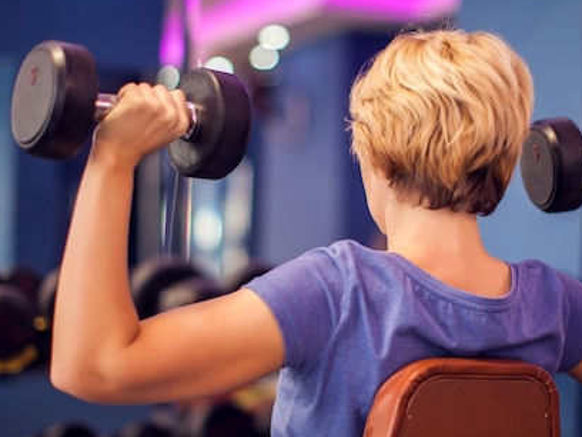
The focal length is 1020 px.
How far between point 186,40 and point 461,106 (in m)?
2.04

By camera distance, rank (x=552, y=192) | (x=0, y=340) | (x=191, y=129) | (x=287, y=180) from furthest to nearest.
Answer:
(x=287, y=180) > (x=0, y=340) > (x=552, y=192) > (x=191, y=129)

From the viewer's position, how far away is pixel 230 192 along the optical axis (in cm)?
874

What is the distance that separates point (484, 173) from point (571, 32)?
2.19 meters

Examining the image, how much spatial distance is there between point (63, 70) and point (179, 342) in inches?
10.4

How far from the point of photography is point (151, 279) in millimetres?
2875

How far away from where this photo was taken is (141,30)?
3.67m

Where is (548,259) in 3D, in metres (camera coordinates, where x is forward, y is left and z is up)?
(3.10, -0.79, -0.13)

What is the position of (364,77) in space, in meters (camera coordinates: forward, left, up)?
(1.04, -0.08, 0.14)

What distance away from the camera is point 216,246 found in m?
8.04

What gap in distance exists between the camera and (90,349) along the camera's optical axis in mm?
853

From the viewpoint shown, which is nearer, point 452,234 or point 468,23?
point 452,234

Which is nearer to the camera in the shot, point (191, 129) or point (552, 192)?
point (191, 129)

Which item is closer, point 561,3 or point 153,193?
point 561,3

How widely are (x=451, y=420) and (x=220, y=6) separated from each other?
377 centimetres

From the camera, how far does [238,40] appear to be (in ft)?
17.8

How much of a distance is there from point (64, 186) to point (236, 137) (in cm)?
311

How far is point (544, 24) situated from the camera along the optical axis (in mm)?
3119

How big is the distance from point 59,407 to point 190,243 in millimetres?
1165

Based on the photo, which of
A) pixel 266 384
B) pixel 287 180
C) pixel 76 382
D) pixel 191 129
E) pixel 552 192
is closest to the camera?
pixel 76 382

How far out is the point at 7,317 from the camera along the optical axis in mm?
2552

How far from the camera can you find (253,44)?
592 centimetres

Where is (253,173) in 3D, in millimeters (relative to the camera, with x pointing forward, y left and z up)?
(8548, 314, 374)
